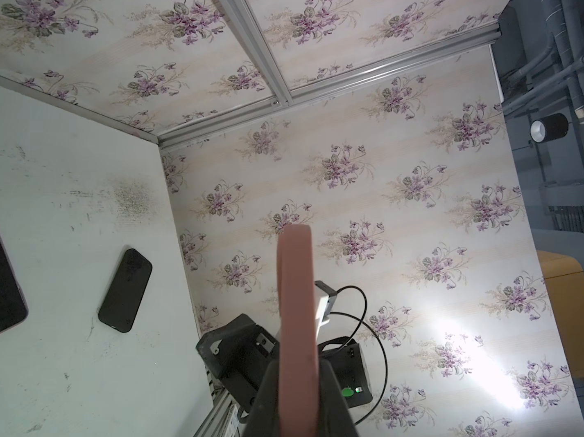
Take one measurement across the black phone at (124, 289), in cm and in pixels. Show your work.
Actual size: about 6.8 cm
Edge pixels: (111, 283), (142, 297)
Size in the image = sqrt((142 - 111)^2 + (297 - 283)^2) = 34 px
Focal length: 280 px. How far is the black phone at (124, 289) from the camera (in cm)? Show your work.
Depth = focal length * actual size / size in the image = 280 * 6.8 / 34 = 56.0 cm
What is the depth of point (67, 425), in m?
0.409
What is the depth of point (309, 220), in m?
0.820
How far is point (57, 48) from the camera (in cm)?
45.1
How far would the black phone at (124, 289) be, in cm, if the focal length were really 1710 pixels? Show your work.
Depth = focal length * actual size / size in the image = 1710 * 6.8 / 34 = 342.0 cm
